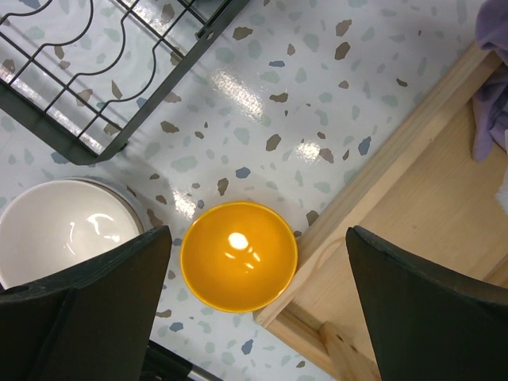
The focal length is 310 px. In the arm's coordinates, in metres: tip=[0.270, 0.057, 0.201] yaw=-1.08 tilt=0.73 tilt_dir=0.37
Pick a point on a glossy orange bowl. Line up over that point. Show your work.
Glossy orange bowl: pixel (238, 255)
Where the gripper would land: (239, 185)
Offset right in the picture: about -0.003 m
Offset up in the picture: about -0.072 m
Picture right, in the arm's axes = (cos(yaw), sin(yaw)) = (cos(-1.08), sin(-1.08)) = (0.471, -0.882)
Picture up, in the arm's axes = (-sin(yaw), cos(yaw)) = (0.882, 0.471)
Move = offset right * picture right + offset up * picture up = -0.003 * (0.471, -0.882) + (-0.072) * (0.882, 0.471) = (-0.065, -0.031) m
New position = tip + move = (0.270, 0.057) + (-0.065, -0.031) = (0.205, 0.026) m
Distance to move = sqrt((-0.065)^2 + (-0.031)^2) = 0.072 m
Lined up before moving (within 0.02 m)? 0.072 >= 0.02, so no
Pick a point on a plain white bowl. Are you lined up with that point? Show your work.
Plain white bowl: pixel (63, 226)
Where the gripper would land: (239, 185)
Offset right in the picture: about -0.168 m
Offset up in the picture: about -0.034 m
Picture right, in the arm's axes = (cos(yaw), sin(yaw)) = (cos(-1.08), sin(-1.08)) = (0.471, -0.882)
Picture up, in the arm's axes = (-sin(yaw), cos(yaw)) = (0.882, 0.471)
Move = offset right * picture right + offset up * picture up = -0.168 * (0.471, -0.882) + (-0.034) * (0.882, 0.471) = (-0.109, 0.132) m
New position = tip + move = (0.270, 0.057) + (-0.109, 0.132) = (0.161, 0.189) m
Distance to move = sqrt((-0.109)^2 + 0.132^2) = 0.171 m
Lined up (within 0.02 m)? 0.171 >= 0.02, so no
